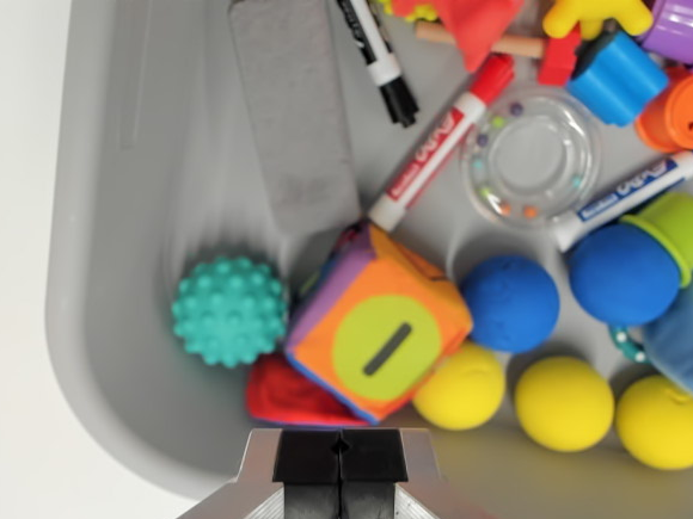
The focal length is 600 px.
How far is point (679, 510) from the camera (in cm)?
38.8
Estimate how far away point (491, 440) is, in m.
0.412
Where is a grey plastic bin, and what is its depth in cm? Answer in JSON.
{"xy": [159, 185], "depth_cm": 34.2}
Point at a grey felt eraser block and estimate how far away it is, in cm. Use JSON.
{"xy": [281, 36], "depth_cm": 33.3}
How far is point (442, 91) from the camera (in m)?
0.374
